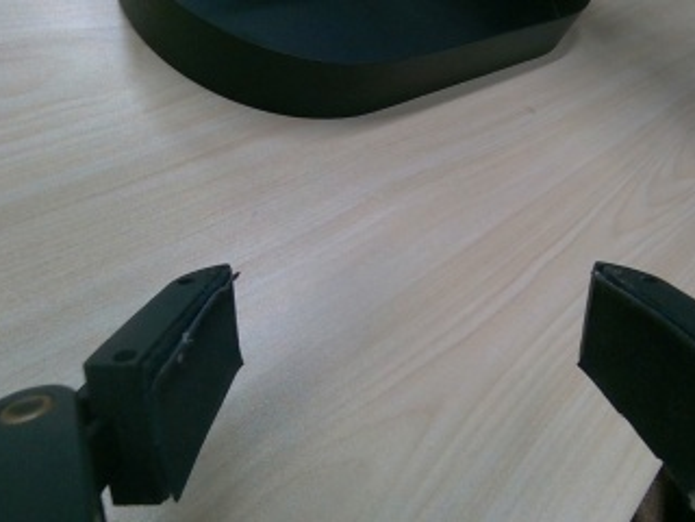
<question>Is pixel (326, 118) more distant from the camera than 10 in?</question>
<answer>no</answer>
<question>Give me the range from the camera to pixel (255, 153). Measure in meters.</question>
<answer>0.185 m</answer>
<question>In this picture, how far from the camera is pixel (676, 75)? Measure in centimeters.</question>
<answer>34.0 cm</answer>
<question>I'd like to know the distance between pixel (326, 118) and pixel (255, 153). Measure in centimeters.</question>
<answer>3.9 cm</answer>
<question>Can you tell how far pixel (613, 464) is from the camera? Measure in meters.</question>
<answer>0.164 m</answer>
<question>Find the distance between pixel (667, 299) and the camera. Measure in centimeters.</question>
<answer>7.7 cm</answer>
